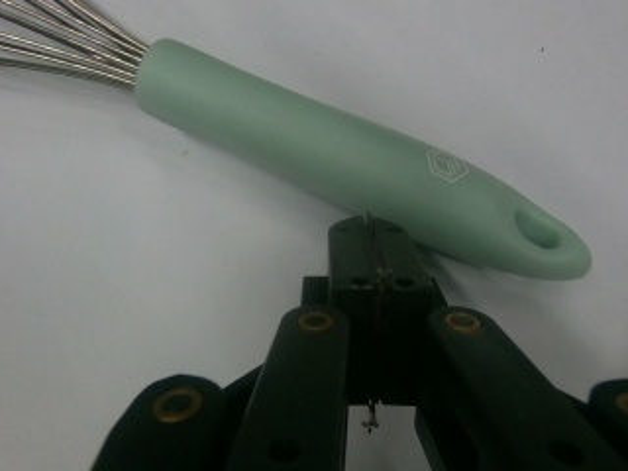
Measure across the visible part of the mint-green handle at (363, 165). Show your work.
True size ≈ 12.6 cm
Opposite edges: (141, 65), (588, 267)
Size in pixels = √((588 − 141)² + (267 − 65)²) = 491 px
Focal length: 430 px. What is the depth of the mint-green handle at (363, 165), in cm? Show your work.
Depth = focal length × true size / size in pixels = 430 × 12.6 / 491 = 11.0 cm
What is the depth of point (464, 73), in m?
0.138
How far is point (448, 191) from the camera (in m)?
0.104
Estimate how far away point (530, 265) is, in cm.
10.7
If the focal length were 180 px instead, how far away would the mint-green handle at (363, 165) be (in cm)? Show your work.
Depth = focal length × true size / size in pixels = 180 × 12.6 / 491 = 4.6 cm
